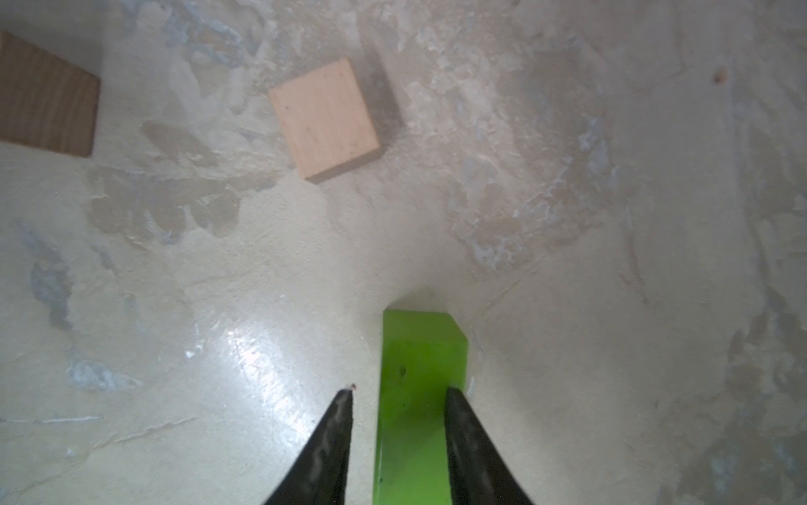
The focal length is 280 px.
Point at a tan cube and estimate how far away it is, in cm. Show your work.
Position in the image: (325, 118)
Edge pixels: (285, 137), (365, 105)
Size in the image = √((365 − 285)² + (137 − 105)²) = 86 px
Physical size ≈ 2.9 cm
Distance from the camera = focal length × physical size / size in the image = 280 × 2.9 / 86 = 9.4 cm
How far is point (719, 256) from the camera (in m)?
0.131
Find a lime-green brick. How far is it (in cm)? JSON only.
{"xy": [419, 349], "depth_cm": 9.4}
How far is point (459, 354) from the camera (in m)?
0.095
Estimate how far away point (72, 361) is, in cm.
11.7
